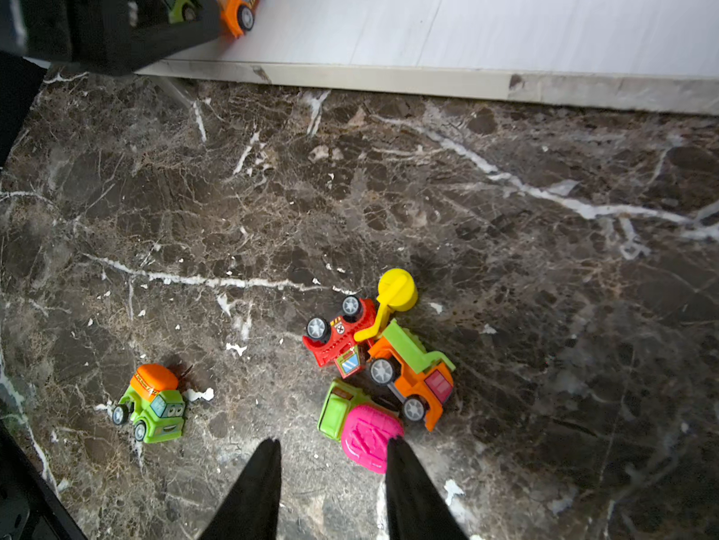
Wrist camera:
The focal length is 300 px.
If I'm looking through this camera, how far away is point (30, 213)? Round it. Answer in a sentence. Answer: Relative to the camera, point (30, 213) sits at a depth of 33 centimeters.
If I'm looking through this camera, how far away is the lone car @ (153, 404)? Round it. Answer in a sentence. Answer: Relative to the camera, the lone car @ (153, 404) sits at a depth of 19 centimeters.
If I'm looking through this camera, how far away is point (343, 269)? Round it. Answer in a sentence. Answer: Relative to the camera, point (343, 269) sits at a depth of 21 centimeters.
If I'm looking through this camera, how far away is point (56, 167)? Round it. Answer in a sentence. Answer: Relative to the camera, point (56, 167) sits at a depth of 34 centimeters.
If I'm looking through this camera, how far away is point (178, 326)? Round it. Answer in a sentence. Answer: Relative to the camera, point (178, 326) sits at a depth of 23 centimeters.
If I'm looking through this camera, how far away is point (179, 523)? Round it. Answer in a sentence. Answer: Relative to the camera, point (179, 523) sits at a depth of 20 centimeters.
